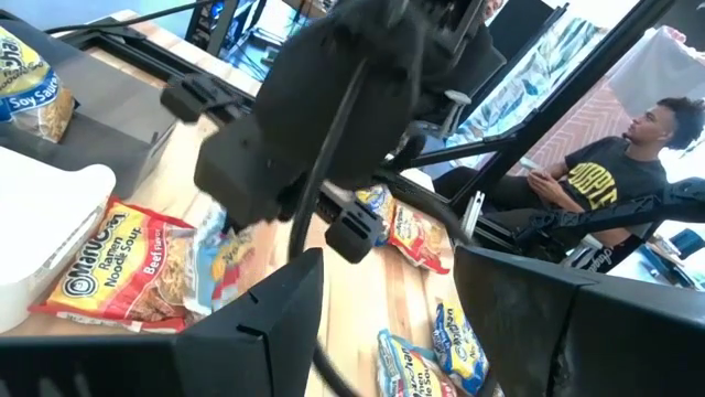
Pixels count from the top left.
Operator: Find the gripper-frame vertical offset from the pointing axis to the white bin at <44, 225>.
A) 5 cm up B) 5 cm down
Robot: B) 5 cm down
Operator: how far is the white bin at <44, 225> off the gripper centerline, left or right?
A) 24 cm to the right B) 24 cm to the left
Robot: B) 24 cm to the left
